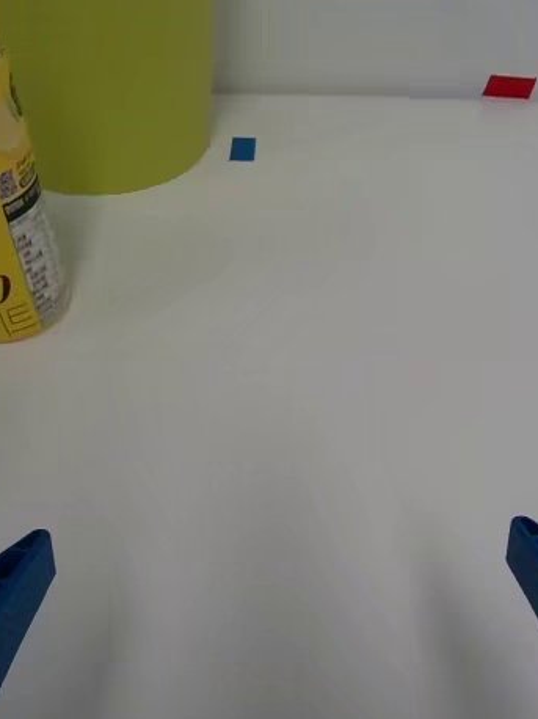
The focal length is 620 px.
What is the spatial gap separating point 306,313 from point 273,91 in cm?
29.7

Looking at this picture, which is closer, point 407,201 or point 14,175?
point 14,175

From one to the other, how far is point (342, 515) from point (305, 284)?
153 millimetres

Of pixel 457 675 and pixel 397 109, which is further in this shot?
pixel 397 109

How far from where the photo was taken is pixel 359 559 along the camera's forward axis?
0.810 feet

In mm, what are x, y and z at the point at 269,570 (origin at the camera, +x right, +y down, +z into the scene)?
(0, 84, 243)

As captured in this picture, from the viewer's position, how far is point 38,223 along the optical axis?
0.297m

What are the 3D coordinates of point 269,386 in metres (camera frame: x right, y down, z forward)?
(0.000, 0.014, 0.309)

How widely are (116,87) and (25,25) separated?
0.189ft

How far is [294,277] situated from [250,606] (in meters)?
0.200

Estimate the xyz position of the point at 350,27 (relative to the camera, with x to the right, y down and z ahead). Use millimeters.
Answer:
(69, -281, 517)

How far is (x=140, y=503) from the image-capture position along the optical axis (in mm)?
262

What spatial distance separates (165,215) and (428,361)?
20.1 cm

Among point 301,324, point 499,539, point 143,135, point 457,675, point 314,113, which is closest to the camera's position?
point 457,675

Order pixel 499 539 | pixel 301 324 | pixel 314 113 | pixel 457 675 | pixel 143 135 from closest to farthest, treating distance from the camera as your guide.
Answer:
pixel 457 675, pixel 499 539, pixel 301 324, pixel 143 135, pixel 314 113

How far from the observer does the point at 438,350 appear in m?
0.331

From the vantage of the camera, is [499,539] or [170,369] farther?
[170,369]

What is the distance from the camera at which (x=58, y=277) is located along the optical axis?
32.6 centimetres

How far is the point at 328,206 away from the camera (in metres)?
0.425

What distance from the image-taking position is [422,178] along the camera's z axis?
45.6cm

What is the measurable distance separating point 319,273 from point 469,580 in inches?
7.80

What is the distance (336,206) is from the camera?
42.5 centimetres

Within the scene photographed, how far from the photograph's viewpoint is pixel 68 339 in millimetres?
329
